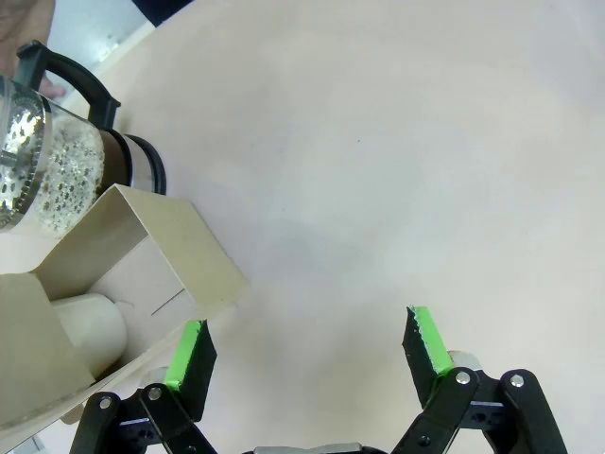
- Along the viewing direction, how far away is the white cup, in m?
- It's roughly 0.208 meters from the lens.
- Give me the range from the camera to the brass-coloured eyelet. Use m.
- I can't tell, because I don't see any brass-coloured eyelet.
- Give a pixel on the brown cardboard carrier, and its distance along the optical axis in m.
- (142, 250), 0.263 meters
